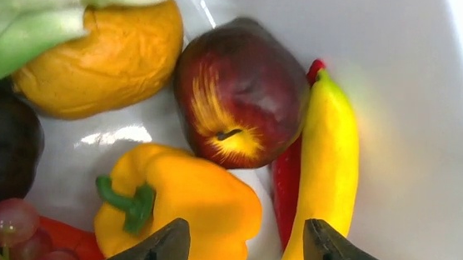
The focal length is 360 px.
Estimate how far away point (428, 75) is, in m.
0.162
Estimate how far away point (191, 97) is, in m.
0.176
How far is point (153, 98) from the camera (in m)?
0.216
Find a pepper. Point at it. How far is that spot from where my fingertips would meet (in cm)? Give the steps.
Where the fingertips would meet: pixel (245, 225), depth ≈ 14.9 cm
Pepper: pixel (180, 186), depth ≈ 17.2 cm
Forward = object depth - fingertip depth = 17.2 - 14.9 = 2.3 cm
Right of the fingertips ≈ -3.2 cm
Down from the fingertips ≈ -1.6 cm
Distance = √(forward² + right² + down²) = √(2.3² + (-3.2)² + (-1.6)²) = 4.3 cm
